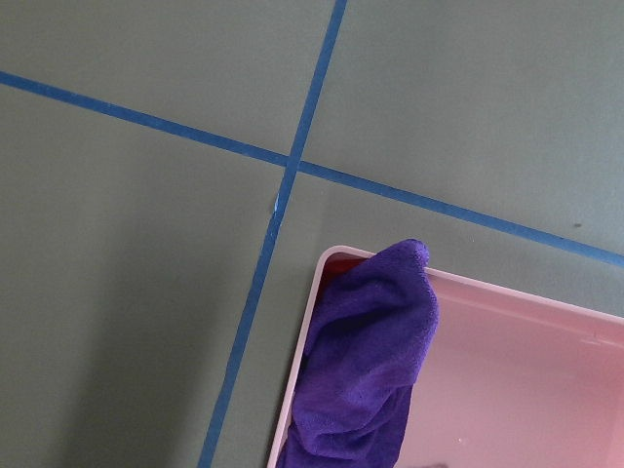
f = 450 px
[request] Estimate depth: the spot at pixel (341, 226). Roughly is fine.
[reply] 0.39 meters.
[request] How far are the spot at pixel (166, 285) and the spot at pixel (261, 84) from each other? Roughly is fine.
[reply] 0.19 meters.
[request] what is distance of the spot at pixel (166, 285) to the camera
Roughly is fine.
[reply] 0.38 meters.
[request] Camera distance of the spot at pixel (151, 111)? Roughly is fine.
[reply] 0.39 meters.
[request] How far does the camera sit from the spot at pixel (292, 409)? Roughly is fine.
[reply] 0.35 meters.
[request] Quick check: how far is the spot at pixel (292, 409) from the spot at pixel (151, 111)? Roughly is fine.
[reply] 0.27 meters.
